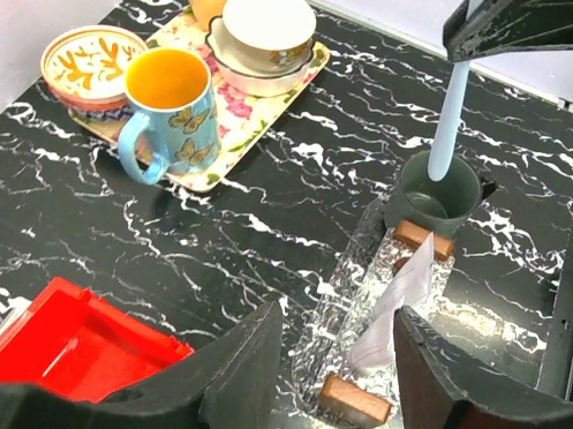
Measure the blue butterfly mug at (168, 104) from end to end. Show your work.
Physical span ~ 12.8 cm
Edges: (168, 47), (168, 171)
Span in the image = 171 - 47 = 124 px
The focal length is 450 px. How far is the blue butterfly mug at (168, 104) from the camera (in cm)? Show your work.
Depth = focal length * physical span / span in the image = 450 * 12.8 / 124 = 46.5 cm
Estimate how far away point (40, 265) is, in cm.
46.8
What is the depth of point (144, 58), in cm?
45.5
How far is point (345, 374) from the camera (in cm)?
39.2
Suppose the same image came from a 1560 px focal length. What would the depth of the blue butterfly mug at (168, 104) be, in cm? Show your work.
Depth = focal length * physical span / span in the image = 1560 * 12.8 / 124 = 161.0 cm
